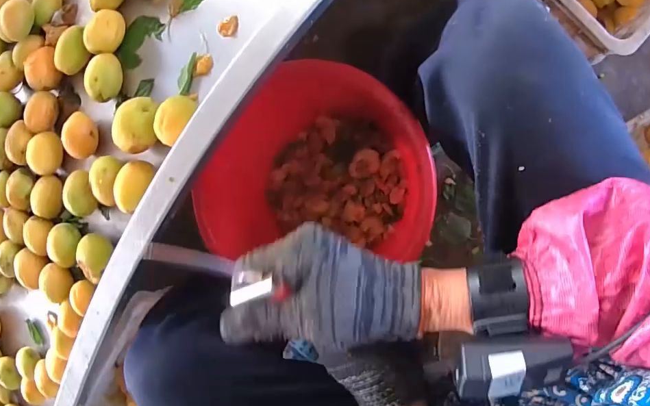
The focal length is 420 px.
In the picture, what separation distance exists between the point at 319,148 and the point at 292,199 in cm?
9.3

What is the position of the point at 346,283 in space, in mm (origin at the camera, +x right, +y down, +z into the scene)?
(11, 46, 240)

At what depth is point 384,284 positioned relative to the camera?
24.8 centimetres

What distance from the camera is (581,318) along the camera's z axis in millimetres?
207

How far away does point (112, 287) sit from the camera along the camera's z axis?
13.05 inches

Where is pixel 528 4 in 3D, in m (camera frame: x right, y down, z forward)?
(0.130, -0.132, 0.233)

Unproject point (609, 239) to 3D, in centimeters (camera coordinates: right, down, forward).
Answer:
(17.5, 2.6, 22.0)

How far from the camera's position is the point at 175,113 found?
327 millimetres

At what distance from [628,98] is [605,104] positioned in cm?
53.0

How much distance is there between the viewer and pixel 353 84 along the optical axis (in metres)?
0.52

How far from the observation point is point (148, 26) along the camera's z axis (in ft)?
1.21

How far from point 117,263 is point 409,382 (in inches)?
10.26

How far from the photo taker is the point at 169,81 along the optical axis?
368 millimetres

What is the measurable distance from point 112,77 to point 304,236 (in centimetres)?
26.3

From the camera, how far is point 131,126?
1.070 ft

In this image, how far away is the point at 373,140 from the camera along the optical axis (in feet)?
2.19
